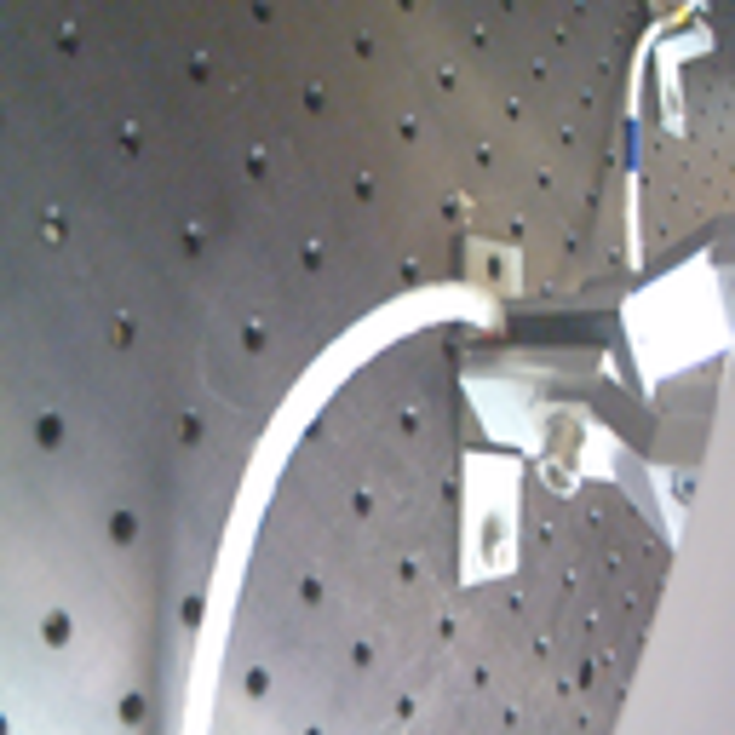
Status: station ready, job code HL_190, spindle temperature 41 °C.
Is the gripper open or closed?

Can't tell, no jaws clearly visible

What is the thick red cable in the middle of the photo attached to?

The thick cable is white, not red, and it runs into a dark grey metal part.

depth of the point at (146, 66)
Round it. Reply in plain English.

Roughly 14 centimetres from the viewpoint.

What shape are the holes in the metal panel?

Round

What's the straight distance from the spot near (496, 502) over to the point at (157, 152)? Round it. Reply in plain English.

Roughly 14 centimetres in a straight line.

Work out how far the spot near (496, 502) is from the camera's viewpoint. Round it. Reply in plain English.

Around 20 centimetres.

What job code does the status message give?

The job code is HL_190.

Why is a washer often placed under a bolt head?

A washer spreads the bolt's load over a wider area and helps protect the surface.

